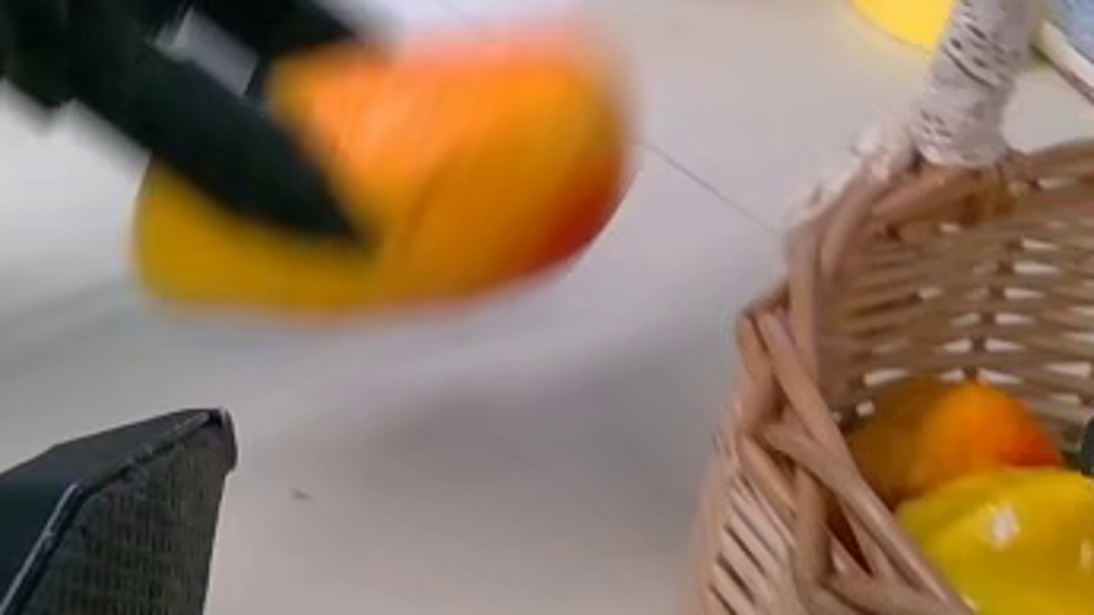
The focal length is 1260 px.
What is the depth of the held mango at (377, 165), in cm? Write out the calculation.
True span ~ 5.2 cm
Opposite edges: (359, 45), (399, 308)
Span in pixels = sqrt((399 - 359)**2 + (308 - 45)**2) = 266 px
Depth = focal length * true span / span in pixels = 1260 * 5.2 / 266 = 24.6 cm
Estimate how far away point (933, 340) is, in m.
0.291
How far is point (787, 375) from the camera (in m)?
0.205
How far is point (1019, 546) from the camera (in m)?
0.218
